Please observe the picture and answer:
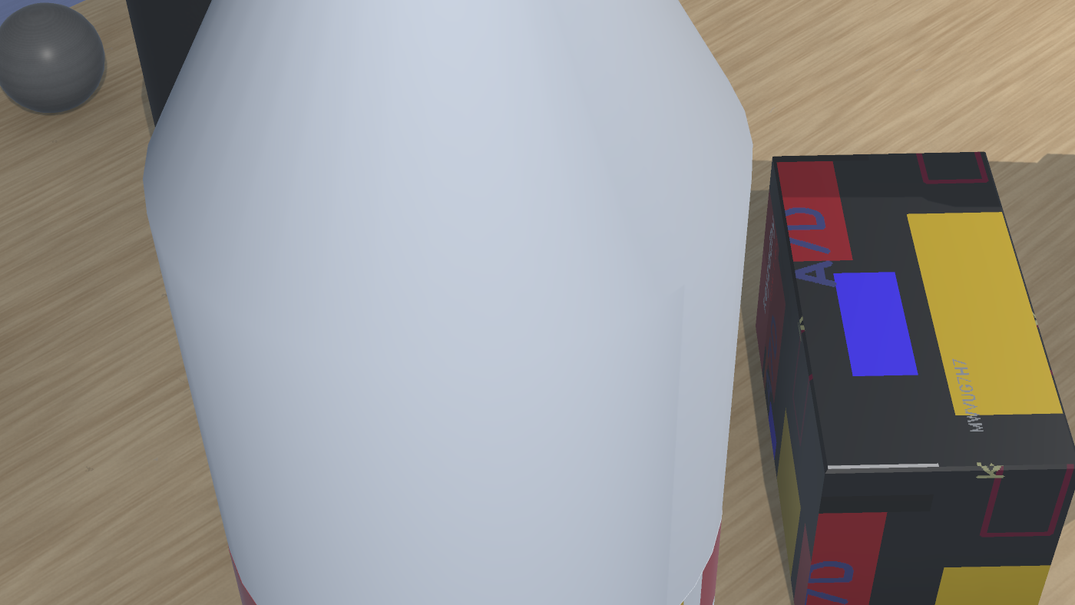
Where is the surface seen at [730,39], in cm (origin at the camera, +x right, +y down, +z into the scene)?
(7.4, -10.1, 65.2)

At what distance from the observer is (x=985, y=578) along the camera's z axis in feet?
1.441

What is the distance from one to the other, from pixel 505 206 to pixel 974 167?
1.001ft

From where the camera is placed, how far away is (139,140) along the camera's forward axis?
0.616 metres

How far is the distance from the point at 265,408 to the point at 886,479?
217 millimetres

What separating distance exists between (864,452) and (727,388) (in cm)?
15.9

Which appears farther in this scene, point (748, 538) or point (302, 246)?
point (748, 538)

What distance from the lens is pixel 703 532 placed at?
27.8 centimetres

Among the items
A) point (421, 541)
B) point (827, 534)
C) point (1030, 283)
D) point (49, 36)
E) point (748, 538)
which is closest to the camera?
point (421, 541)

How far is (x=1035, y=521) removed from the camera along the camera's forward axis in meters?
0.423

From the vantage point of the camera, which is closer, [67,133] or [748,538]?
[748,538]

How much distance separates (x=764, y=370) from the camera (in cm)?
52.2

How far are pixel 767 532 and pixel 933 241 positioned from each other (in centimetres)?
9.5

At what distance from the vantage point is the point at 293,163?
21.2cm

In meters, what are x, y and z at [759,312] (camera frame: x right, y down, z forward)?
(0.069, 0.003, 0.530)

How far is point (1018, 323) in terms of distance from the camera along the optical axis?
0.442 metres

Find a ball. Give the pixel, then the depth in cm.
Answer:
(50, 57), 60.0 cm

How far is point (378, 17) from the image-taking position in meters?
0.203
